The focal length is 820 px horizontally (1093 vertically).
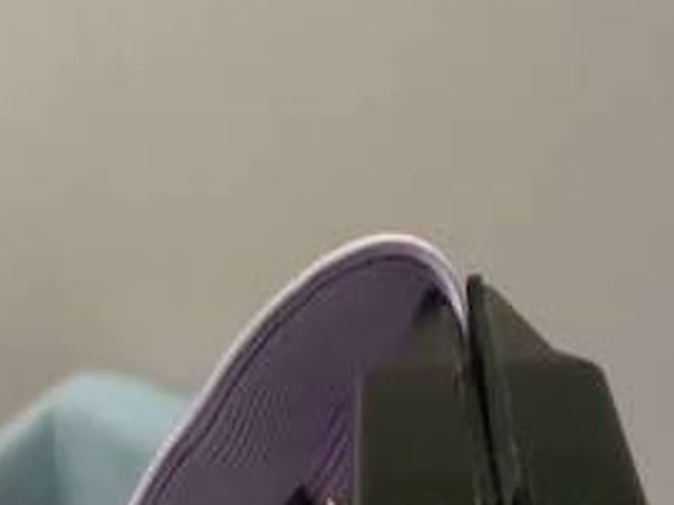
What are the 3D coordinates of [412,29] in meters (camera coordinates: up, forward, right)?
(0.167, 0.834, 0.077)

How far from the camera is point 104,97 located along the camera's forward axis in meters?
1.355

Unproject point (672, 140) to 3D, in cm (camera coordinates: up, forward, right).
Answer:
(6.7, 63.8, 26.5)

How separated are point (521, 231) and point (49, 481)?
1039mm

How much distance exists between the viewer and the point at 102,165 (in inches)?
54.97

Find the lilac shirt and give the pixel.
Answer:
(246,481)

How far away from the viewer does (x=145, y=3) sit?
1228 mm

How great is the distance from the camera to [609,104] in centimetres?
67.7

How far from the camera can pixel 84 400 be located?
1422 mm

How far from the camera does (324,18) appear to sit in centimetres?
93.3

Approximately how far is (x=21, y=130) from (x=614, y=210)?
1.278 m

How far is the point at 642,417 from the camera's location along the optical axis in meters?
0.686

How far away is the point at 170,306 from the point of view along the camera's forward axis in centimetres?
128.5

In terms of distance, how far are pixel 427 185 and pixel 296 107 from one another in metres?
0.217

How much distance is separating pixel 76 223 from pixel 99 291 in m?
0.110
